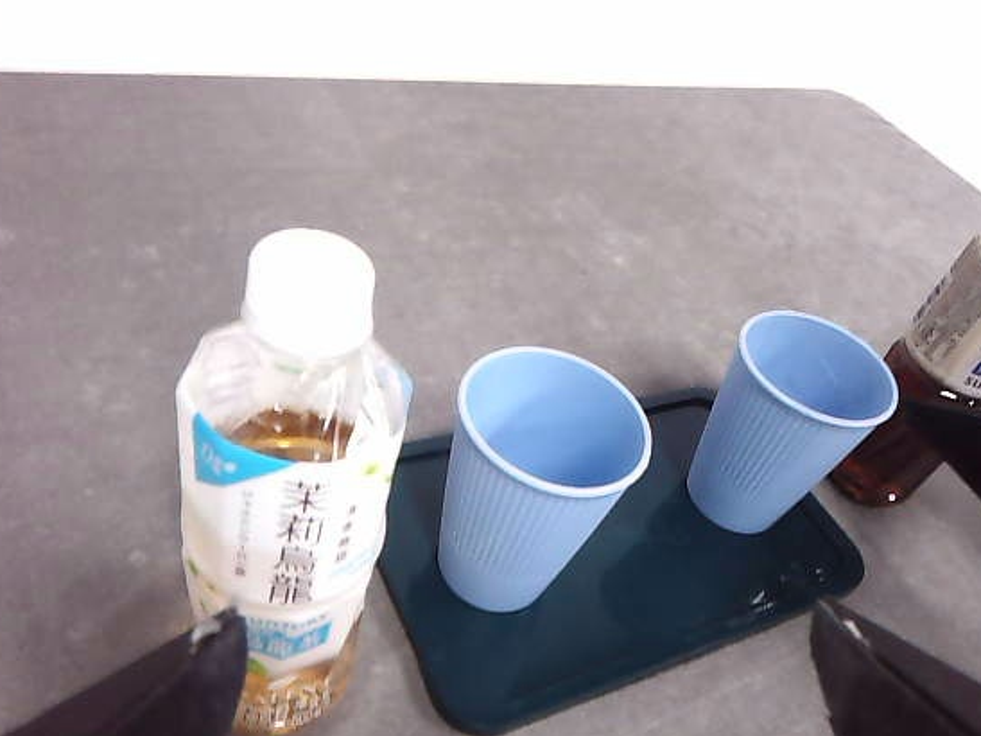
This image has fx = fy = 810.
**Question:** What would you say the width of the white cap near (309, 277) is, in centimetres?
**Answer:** 3.0

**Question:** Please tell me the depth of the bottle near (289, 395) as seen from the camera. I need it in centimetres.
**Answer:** 21.1

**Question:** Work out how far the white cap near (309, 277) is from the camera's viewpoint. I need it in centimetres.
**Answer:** 19.9

